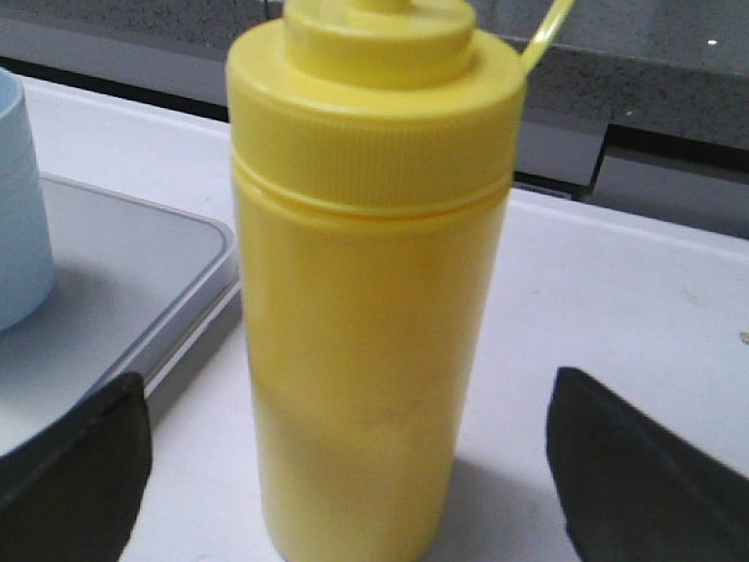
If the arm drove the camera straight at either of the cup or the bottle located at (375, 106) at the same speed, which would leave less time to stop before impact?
the bottle
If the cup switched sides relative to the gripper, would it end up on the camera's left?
no
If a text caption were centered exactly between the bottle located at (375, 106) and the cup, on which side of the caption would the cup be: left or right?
left
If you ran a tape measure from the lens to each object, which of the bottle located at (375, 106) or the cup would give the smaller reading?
the bottle
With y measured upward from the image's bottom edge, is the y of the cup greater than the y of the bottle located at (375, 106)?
no
